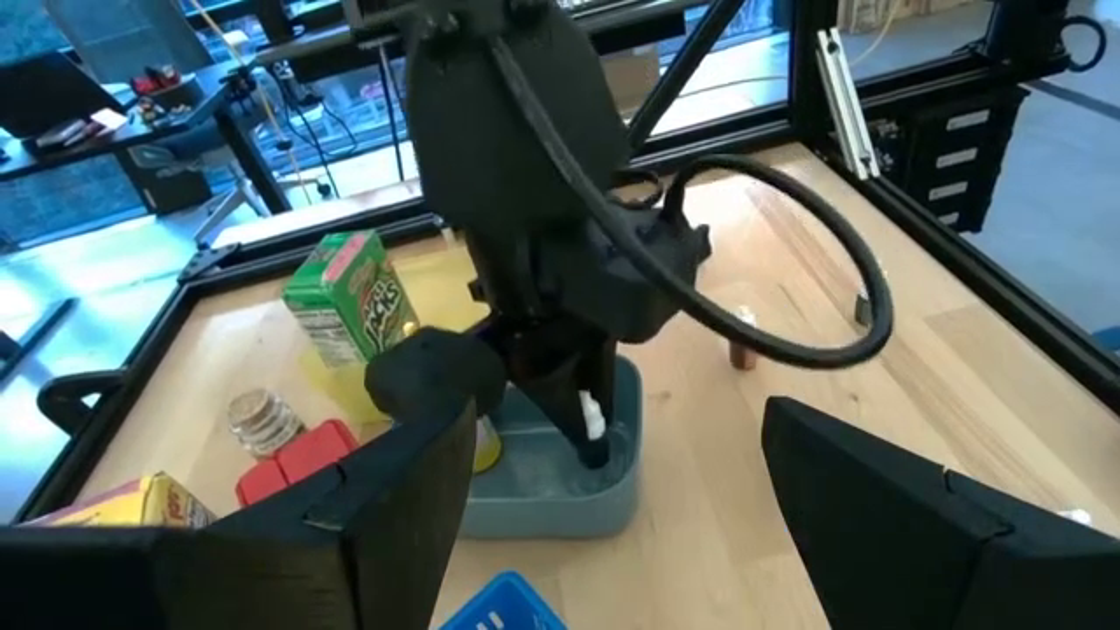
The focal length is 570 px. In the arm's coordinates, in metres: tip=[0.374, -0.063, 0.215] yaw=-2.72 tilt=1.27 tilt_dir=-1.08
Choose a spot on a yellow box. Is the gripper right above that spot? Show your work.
Yellow box: at (149, 501)
Spot straight below the gripper: below the picture
Gap right in the picture ≈ -0.229 m
Gap up in the picture ≈ 0.080 m
Picture right, in the arm's axes = (cos(yaw), sin(yaw)) = (cos(-2.72), sin(-2.72)) = (-0.912, -0.409)
Picture up, in the arm's axes = (-sin(yaw), cos(yaw)) = (0.409, -0.912)
Move = gap right × picture right + gap up × picture up = -0.229 × (-0.912, -0.409) + 0.080 × (0.409, -0.912) = (0.242, 0.021) m
Goal = tip + move = (0.374, -0.063) + (0.242, 0.021) = (0.616, -0.042) m
Length of the move = √(0.242² + 0.021²) = 0.243 m
Lined up (within 0.02 m)? 0.243 ≥ 0.02, so no
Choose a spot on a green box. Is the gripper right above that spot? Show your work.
Green box: at (343, 291)
Spot straight below the gripper: below the picture
Gap right in the picture ≈ -0.184 m
Gap up in the picture ≈ 0.238 m
Picture right, in the arm's axes = (cos(yaw), sin(yaw)) = (cos(-2.72), sin(-2.72)) = (-0.912, -0.409)
Picture up, in the arm's axes = (-sin(yaw), cos(yaw)) = (0.409, -0.912)
Move = gap right × picture right + gap up × picture up = -0.184 × (-0.912, -0.409) + 0.238 × (0.409, -0.912) = (0.265, -0.142) m
Goal = tip + move = (0.374, -0.063) + (0.265, -0.142) = (0.639, -0.205) m
Length of the move = √(0.265² + (-0.142)²) = 0.301 m
Lined up (within 0.02 m)? 0.301 ≥ 0.02, so no
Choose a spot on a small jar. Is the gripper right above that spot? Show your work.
Small jar: at (266, 426)
Spot straight below the gripper: below the picture
Gap right in the picture ≈ -0.262 m
Gap up in the picture ≈ 0.194 m
Picture right, in the arm's axes = (cos(yaw), sin(yaw)) = (cos(-2.72), sin(-2.72)) = (-0.912, -0.409)
Picture up, in the arm's axes = (-sin(yaw), cos(yaw)) = (0.409, -0.912)
Move = gap right × picture right + gap up × picture up = -0.262 × (-0.912, -0.409) + 0.194 × (0.409, -0.912) = (0.318, -0.070) m
Goal = tip + move = (0.374, -0.063) + (0.318, -0.070) = (0.692, -0.133) m
Length of the move = √(0.318² + (-0.070)²) = 0.326 m
Lined up (within 0.02 m)? 0.326 ≥ 0.02, so no
